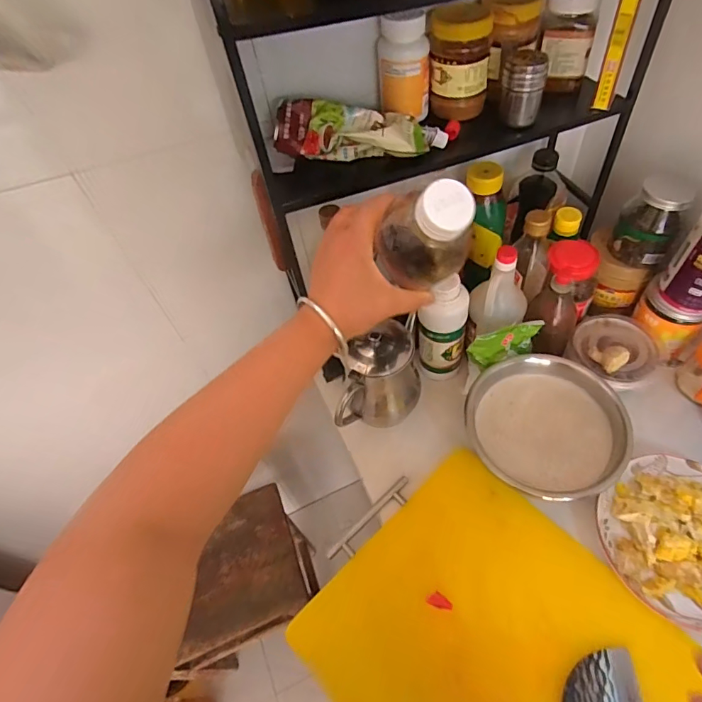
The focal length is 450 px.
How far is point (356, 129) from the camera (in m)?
0.498
